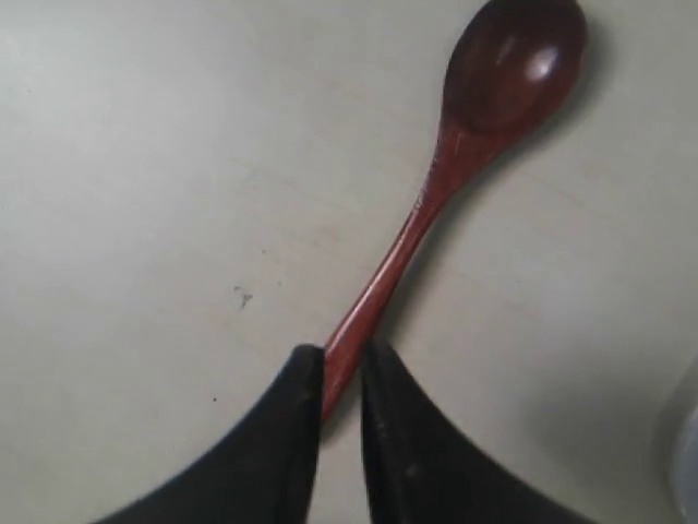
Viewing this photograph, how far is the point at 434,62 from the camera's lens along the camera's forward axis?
0.188m

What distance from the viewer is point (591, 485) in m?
0.188

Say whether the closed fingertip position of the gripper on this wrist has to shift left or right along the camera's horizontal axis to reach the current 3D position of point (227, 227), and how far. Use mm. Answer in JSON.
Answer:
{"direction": "left", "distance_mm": 44}

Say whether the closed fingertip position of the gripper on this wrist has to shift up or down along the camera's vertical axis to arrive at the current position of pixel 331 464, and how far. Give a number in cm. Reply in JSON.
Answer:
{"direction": "down", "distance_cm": 5.0}

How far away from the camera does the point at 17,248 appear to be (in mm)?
211

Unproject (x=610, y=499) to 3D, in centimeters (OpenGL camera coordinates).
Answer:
(9.1, -9.0, -18.8)

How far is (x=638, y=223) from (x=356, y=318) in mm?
100

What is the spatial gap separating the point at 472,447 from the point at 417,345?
11.4 centimetres

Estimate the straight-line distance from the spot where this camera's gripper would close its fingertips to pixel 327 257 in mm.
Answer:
79

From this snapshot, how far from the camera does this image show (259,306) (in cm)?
19.9

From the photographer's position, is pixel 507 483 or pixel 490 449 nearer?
pixel 507 483

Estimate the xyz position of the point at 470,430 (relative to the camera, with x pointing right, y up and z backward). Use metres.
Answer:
(0.044, -0.068, -0.192)

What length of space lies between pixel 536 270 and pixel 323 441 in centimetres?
9.8

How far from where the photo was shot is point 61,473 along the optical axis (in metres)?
0.213

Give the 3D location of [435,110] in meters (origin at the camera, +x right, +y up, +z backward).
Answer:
(0.031, 0.045, -0.188)

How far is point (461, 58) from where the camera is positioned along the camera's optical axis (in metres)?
0.176

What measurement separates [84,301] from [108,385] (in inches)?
1.32

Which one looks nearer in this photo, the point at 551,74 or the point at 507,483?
the point at 507,483

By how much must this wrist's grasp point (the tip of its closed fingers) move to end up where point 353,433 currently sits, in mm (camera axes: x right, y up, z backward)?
(3, -39, -77)

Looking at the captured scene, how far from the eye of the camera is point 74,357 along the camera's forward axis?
0.210 m

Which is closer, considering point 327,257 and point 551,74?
point 551,74

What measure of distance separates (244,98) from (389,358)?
0.410 feet

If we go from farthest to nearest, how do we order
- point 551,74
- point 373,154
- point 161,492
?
point 373,154, point 551,74, point 161,492

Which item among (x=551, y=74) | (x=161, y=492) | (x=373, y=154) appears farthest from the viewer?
(x=373, y=154)

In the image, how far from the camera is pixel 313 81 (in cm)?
19.3

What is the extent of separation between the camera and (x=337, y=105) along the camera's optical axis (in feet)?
0.632

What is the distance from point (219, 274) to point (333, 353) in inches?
2.04
